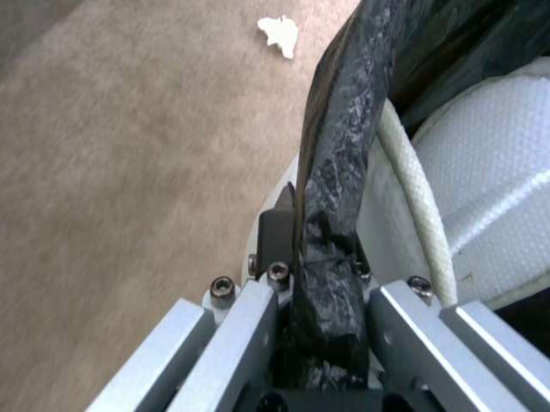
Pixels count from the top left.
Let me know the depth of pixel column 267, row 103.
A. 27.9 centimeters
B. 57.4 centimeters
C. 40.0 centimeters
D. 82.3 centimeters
B. 57.4 centimeters
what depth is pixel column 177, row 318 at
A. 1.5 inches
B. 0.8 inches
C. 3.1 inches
C. 3.1 inches
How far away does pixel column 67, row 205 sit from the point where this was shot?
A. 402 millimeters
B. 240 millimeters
A. 402 millimeters
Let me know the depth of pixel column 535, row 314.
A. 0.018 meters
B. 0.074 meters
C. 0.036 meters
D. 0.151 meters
D. 0.151 meters
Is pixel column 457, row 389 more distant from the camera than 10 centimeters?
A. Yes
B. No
B. No
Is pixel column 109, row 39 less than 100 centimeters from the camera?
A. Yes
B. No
A. Yes
